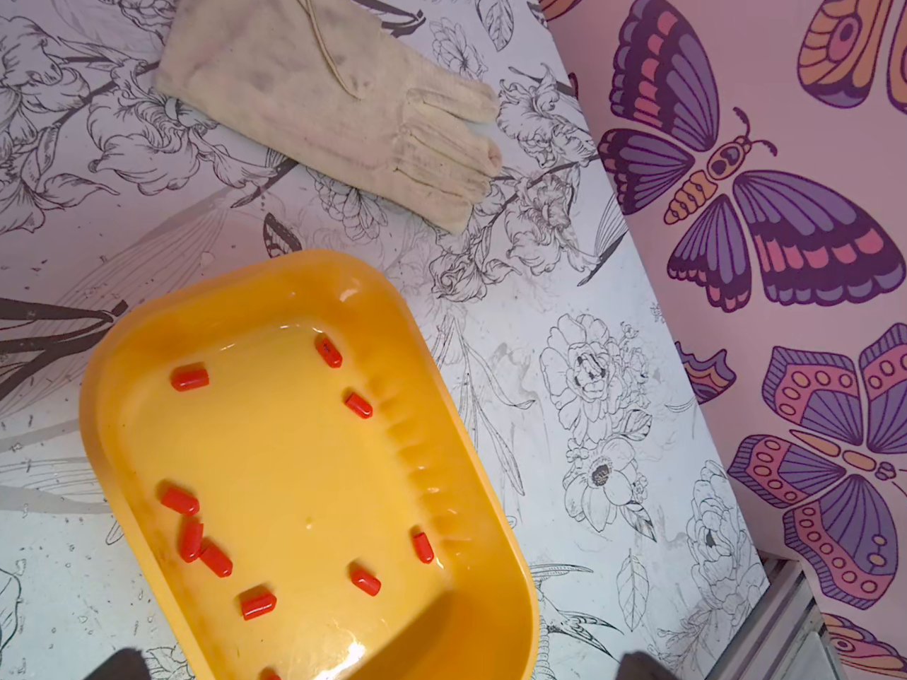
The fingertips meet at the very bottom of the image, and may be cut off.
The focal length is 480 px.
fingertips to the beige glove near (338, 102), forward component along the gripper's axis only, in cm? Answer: 33.0
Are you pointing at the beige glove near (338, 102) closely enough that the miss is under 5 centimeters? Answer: No.
